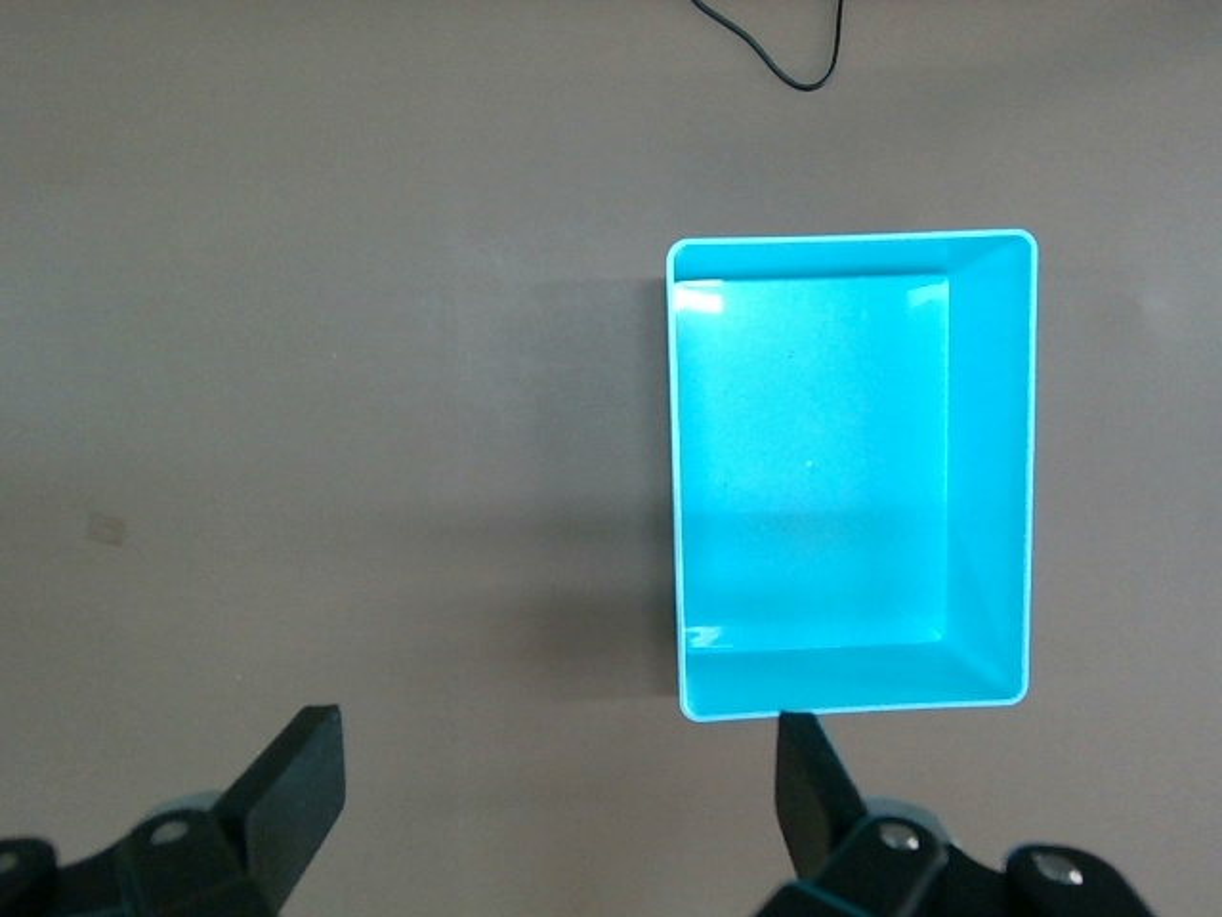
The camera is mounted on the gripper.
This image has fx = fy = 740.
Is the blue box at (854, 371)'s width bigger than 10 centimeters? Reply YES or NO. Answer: YES
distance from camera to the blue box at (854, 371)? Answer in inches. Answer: approx. 22.8 inches
